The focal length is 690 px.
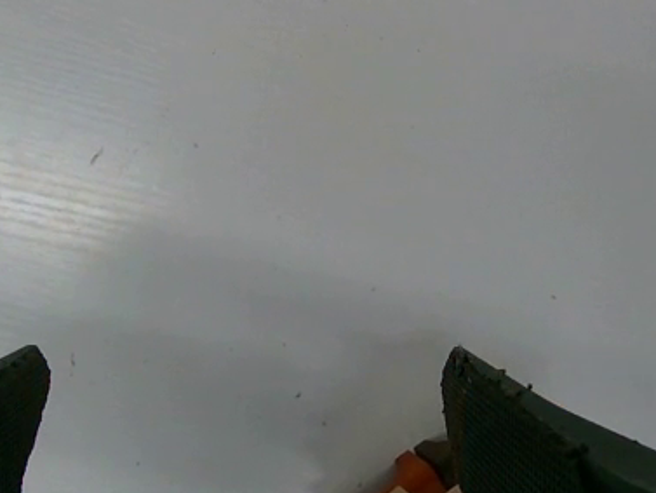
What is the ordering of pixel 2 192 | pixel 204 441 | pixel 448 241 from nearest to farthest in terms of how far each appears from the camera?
1. pixel 2 192
2. pixel 204 441
3. pixel 448 241

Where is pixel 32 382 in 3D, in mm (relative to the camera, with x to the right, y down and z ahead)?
(-63, 29, 138)

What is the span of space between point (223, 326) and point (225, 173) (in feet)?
0.260

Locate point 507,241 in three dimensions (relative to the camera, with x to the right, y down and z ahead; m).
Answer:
(0.102, -0.003, 0.401)

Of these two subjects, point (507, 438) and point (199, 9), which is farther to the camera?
point (199, 9)

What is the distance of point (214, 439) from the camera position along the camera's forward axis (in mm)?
350

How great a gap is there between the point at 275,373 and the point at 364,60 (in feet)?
0.573

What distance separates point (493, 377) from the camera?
0.410 ft

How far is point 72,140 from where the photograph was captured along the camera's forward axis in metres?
0.330

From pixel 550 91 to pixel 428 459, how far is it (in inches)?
8.65

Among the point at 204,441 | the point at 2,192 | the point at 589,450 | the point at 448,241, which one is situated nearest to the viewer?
the point at 589,450

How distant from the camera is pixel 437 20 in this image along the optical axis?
38.9cm

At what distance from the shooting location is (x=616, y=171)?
42.3 cm

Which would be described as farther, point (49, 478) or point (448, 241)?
point (448, 241)

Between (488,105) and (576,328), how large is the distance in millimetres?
141

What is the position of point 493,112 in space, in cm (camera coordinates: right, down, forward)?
(9.2, -7.5, 39.9)

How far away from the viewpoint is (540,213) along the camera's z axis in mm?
407

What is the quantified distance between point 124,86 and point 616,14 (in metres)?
0.289

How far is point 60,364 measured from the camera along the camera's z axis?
0.327 metres

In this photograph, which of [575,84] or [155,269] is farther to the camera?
[575,84]

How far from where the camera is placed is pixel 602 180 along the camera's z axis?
420 mm

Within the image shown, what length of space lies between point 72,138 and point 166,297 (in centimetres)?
9.1

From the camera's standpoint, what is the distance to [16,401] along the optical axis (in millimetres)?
129
